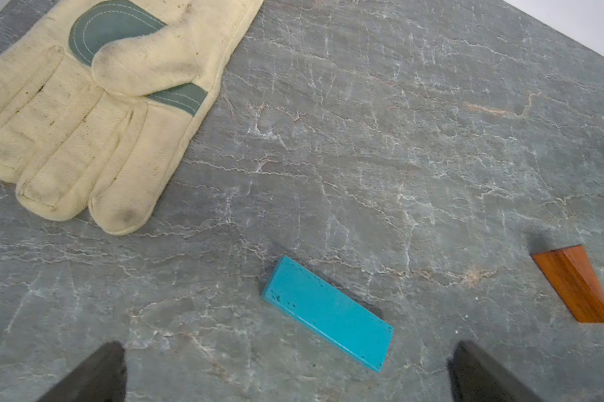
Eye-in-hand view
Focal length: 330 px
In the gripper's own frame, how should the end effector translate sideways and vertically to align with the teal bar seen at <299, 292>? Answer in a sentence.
The alignment correction needed for the teal bar seen at <299, 292> in the gripper frame is 11 mm right and 78 mm down.
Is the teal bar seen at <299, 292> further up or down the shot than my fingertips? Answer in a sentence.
The teal bar seen at <299, 292> is further up in the shot.
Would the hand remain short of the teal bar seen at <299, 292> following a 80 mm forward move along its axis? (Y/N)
Y
